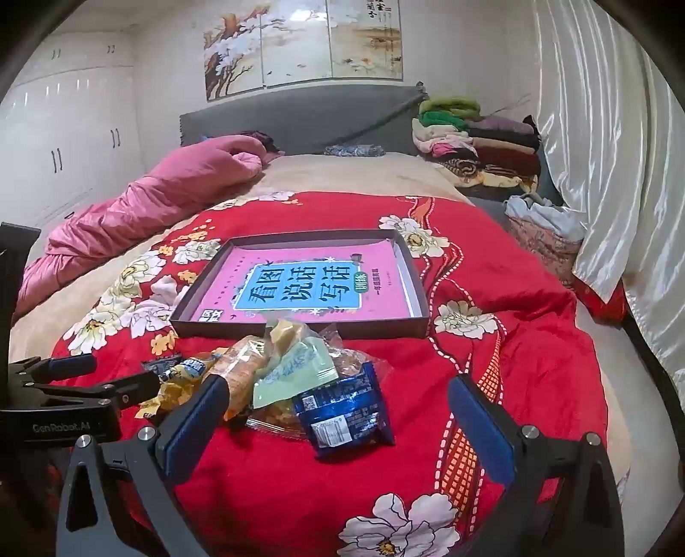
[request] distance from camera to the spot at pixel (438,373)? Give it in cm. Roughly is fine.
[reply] 23 centimetres
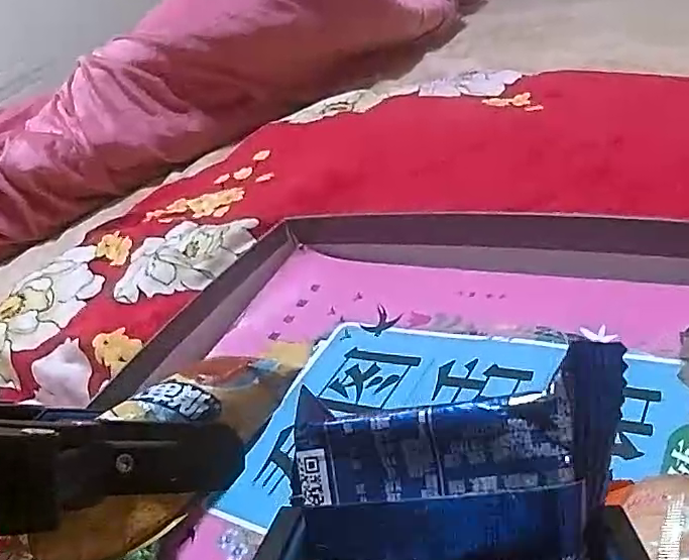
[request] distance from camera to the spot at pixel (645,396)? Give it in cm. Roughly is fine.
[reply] 20 centimetres
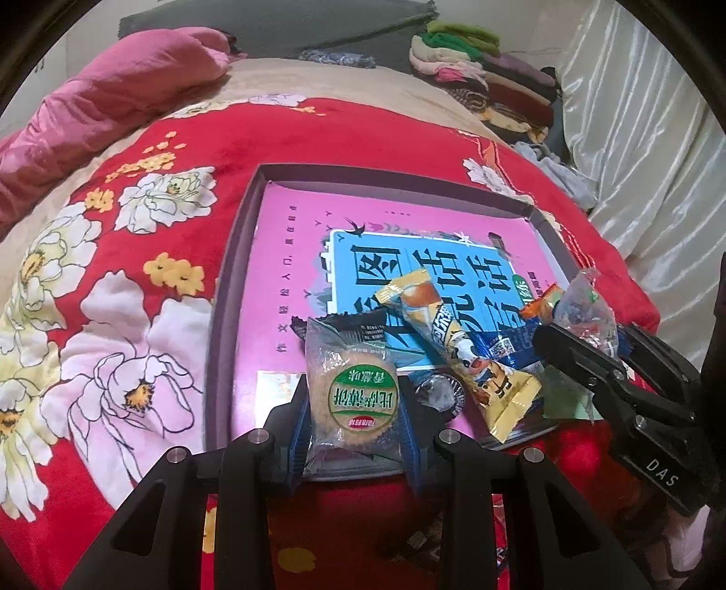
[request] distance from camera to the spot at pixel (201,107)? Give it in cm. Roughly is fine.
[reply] 36 centimetres
